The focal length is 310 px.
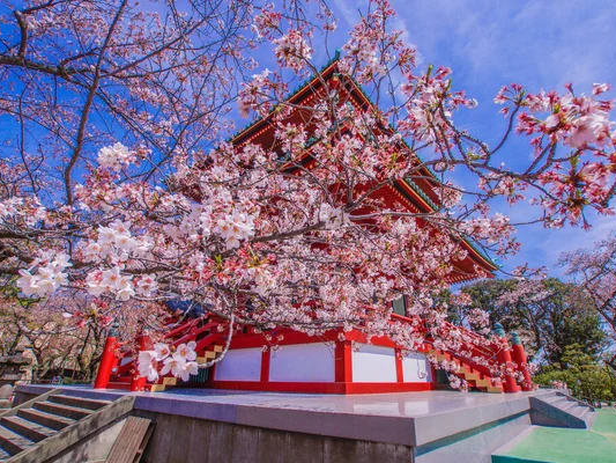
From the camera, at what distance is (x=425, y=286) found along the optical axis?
6321 mm

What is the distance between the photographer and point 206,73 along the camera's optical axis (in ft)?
15.8

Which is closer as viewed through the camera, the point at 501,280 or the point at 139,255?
the point at 139,255

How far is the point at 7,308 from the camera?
14786mm

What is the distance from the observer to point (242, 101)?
372 centimetres

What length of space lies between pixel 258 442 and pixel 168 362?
79.4 inches

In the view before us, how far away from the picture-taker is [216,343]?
839cm

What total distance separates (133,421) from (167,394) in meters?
1.04

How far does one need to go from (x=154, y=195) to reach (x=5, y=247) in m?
2.69

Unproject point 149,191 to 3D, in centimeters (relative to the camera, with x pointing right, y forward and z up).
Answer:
(-217, 439, 55)

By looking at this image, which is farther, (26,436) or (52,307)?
(52,307)

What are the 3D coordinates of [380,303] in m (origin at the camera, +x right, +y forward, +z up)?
(1.58, 6.66, -1.55)

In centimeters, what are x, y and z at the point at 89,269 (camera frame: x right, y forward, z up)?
(-307, 454, -53)

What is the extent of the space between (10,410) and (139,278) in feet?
24.5

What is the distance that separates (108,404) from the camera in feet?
17.5

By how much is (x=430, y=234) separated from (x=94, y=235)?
8070mm

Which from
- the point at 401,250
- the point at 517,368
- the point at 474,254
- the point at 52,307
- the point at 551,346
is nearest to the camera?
the point at 401,250

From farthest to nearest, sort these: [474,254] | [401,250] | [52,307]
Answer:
1. [52,307]
2. [474,254]
3. [401,250]

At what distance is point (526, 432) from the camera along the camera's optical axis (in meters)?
5.23

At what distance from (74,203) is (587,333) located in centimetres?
2934

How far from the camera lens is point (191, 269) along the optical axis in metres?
3.45

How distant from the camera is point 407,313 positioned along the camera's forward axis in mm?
10350

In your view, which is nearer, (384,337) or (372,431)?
(372,431)
